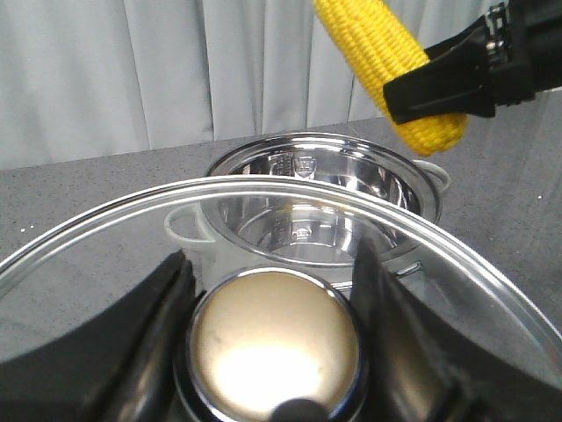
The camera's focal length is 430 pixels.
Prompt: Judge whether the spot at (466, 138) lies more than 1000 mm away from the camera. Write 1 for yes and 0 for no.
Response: 0

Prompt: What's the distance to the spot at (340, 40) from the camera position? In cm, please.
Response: 32.5 cm.

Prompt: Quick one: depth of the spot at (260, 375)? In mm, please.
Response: Around 86 mm.

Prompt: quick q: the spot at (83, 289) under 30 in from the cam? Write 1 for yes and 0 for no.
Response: 1

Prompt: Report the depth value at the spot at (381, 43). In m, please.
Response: The spot at (381, 43) sits about 0.308 m away.

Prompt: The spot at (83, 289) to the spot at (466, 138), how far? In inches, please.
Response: roughly 27.6 in

